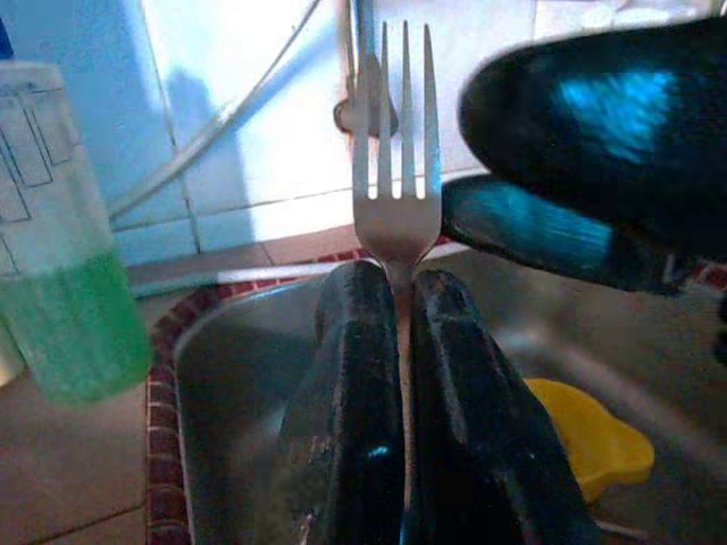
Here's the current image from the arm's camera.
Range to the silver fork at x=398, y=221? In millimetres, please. 116
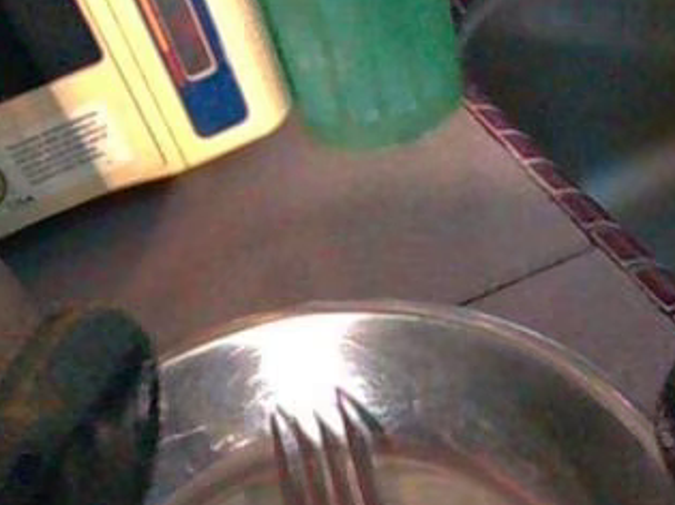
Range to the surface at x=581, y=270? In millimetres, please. 250
